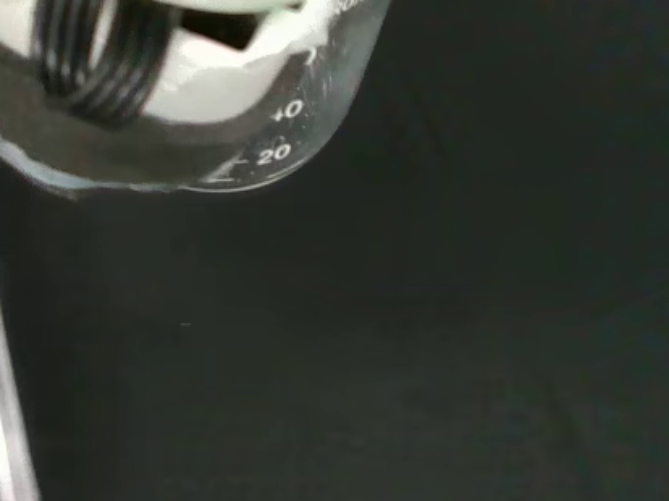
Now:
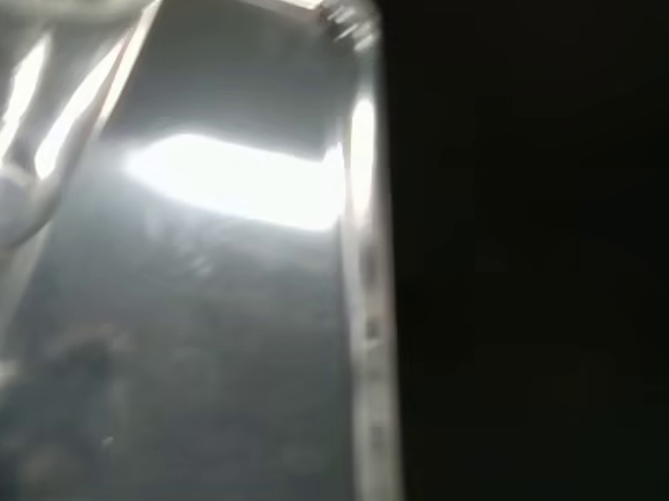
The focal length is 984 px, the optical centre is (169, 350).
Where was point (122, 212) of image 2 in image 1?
out of view
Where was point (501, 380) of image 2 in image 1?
[182, 386]
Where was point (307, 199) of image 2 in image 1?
out of view
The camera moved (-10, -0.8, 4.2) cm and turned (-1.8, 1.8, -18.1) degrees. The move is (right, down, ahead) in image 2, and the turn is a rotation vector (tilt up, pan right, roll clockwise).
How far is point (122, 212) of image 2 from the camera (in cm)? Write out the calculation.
In image 1: out of view, so can't triangulate
Depth: about 22.3 cm
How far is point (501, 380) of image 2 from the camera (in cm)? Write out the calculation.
In image 1: (182, 386)
Lens distortion: small
With the camera's turn undone = (182, 386) rotated by (1.8, -1.8, 18.1) degrees = (145, 353)
Disparity in x = 145 - 501 = -356 px
Pixels from centre = 145 - 169 = -24 px
Depth = (focal length * move right - pixels from centre * move ahead) / disparity = (984 * (-10) - (-24) * 4.2) / (-356) = (-9840 - (-100.8)) / (-356) = -9739.2 / (-356) = 27.4 cm
